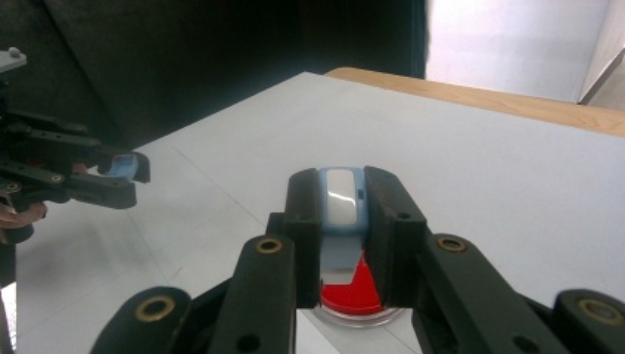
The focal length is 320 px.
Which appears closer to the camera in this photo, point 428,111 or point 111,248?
point 111,248

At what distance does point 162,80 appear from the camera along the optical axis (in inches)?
42.00

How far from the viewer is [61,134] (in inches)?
9.59

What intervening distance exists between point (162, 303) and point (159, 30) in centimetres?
113.6

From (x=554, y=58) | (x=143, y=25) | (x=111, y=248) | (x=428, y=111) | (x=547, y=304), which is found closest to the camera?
(x=547, y=304)

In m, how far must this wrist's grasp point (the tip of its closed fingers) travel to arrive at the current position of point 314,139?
0.30

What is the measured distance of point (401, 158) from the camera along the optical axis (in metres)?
0.34

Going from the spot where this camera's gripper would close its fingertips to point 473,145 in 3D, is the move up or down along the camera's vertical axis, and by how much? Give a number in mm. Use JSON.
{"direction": "up", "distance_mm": 40}

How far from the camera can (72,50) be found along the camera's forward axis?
900mm

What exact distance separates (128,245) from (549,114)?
0.50 metres

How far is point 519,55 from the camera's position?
1.42m

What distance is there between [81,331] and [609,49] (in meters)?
2.06

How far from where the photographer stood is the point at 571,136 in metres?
0.32

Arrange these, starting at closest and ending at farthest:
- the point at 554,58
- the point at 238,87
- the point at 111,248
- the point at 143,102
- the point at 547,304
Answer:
1. the point at 547,304
2. the point at 111,248
3. the point at 143,102
4. the point at 238,87
5. the point at 554,58

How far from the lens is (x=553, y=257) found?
217mm

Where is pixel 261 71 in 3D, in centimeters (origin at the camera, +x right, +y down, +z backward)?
(-19.5, -40.9, -124.6)

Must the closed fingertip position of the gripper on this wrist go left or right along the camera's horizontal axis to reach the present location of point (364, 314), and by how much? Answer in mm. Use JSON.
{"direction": "right", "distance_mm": 24}

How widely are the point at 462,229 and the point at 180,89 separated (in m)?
1.09

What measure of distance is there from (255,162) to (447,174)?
0.21 meters

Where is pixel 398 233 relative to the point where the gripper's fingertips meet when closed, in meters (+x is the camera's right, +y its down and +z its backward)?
(0.011, 0.007, 0.039)

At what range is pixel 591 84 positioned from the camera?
4.759ft

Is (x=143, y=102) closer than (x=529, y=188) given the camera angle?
No

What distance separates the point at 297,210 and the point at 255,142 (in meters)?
0.36

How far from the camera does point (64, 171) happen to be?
256 mm

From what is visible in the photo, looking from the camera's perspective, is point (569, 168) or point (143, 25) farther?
point (143, 25)

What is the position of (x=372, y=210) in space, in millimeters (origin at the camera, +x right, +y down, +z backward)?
(16, 9, -87)

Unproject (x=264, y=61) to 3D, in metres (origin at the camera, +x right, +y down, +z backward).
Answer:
(-0.181, -0.443, -1.230)
